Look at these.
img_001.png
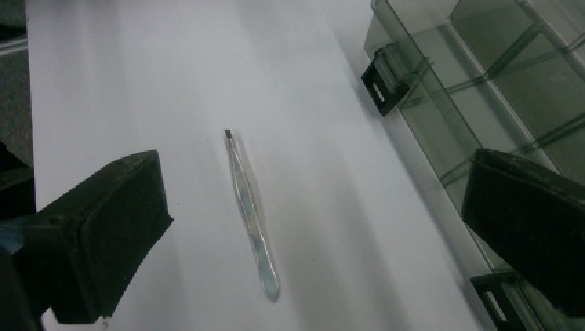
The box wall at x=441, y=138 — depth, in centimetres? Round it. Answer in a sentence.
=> The distance between the lens and the box wall at x=441, y=138 is 14 centimeters.
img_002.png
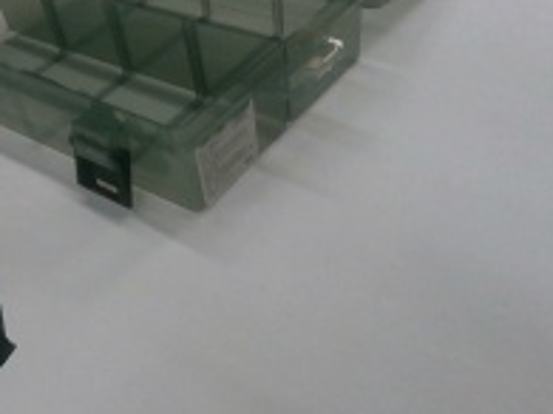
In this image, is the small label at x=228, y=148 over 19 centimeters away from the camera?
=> Yes.
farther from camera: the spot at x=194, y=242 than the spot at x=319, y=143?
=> No.
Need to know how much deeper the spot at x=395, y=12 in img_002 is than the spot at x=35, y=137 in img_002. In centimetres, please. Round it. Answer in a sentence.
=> The range offset of the spot at x=395, y=12 in img_002 beyond the spot at x=35, y=137 in img_002 is 6 centimeters.
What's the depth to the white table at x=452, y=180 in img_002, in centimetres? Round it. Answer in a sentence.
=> The z-distance from the camera to the white table at x=452, y=180 in img_002 is 24 centimeters.
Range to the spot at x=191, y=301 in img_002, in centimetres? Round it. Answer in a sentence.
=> The spot at x=191, y=301 in img_002 appears at a camera distance of 21 centimeters.
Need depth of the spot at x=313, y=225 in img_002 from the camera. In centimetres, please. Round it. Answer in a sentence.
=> The spot at x=313, y=225 in img_002 appears at a camera distance of 23 centimeters.
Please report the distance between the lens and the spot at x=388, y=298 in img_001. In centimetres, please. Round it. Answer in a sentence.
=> From where the picture was taken, the spot at x=388, y=298 in img_001 is about 14 centimeters away.
